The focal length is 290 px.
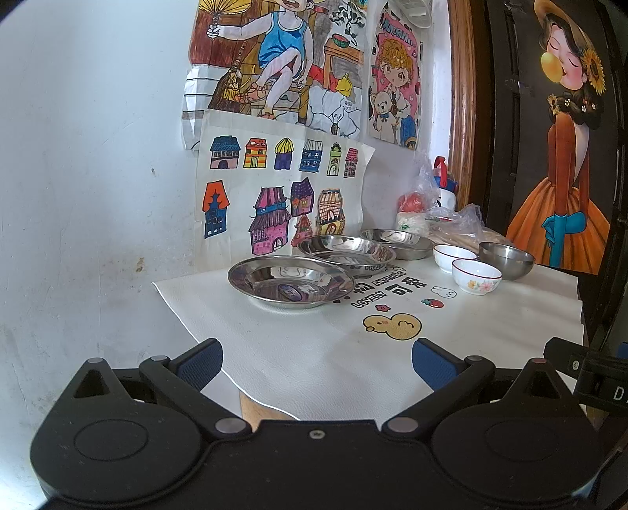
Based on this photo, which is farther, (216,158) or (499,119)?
(499,119)

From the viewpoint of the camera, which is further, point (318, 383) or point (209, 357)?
point (318, 383)

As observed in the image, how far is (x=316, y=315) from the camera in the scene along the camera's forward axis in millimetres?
329

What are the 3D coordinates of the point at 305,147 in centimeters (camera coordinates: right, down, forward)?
(-1.9, -21.2, 47.3)

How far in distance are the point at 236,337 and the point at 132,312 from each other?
0.621 feet

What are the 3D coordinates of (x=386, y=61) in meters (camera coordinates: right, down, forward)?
(0.166, -0.501, 0.555)

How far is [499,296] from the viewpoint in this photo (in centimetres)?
41.1

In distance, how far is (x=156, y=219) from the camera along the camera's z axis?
0.338m

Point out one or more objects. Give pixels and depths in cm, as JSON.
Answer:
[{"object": "scuffed white wall", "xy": [86, 176], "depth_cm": 25.2}]

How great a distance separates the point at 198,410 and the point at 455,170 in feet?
2.924

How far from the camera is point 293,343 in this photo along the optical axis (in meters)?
0.274

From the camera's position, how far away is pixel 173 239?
365mm

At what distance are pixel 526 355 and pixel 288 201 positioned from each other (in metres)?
0.420

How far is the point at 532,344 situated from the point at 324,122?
487 mm

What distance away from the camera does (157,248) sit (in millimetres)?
351

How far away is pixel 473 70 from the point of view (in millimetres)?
630

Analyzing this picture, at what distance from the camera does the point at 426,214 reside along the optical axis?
69.2 centimetres

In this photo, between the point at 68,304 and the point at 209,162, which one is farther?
the point at 209,162
